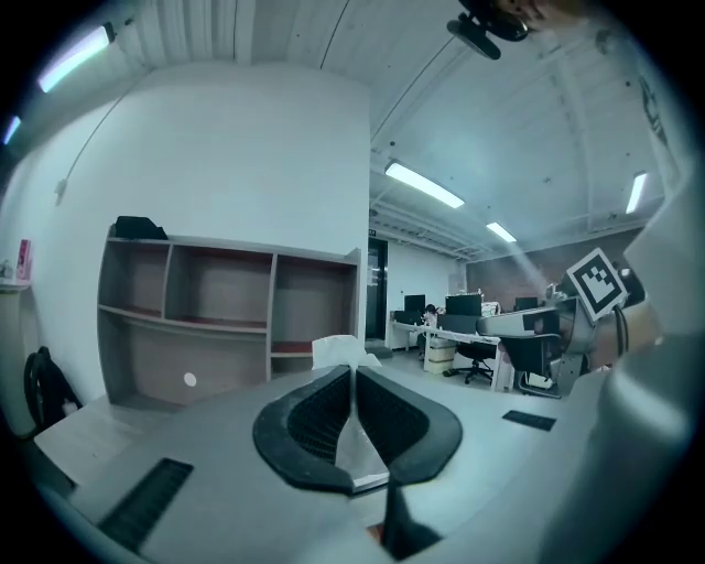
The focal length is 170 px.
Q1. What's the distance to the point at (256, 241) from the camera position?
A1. 0.53 m.

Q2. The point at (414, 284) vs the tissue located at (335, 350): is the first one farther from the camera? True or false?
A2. True.

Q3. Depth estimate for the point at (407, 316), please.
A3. 3.17 m.

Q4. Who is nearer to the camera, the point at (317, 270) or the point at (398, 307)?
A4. The point at (317, 270).

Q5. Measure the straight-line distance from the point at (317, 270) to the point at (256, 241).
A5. 0.25 m.

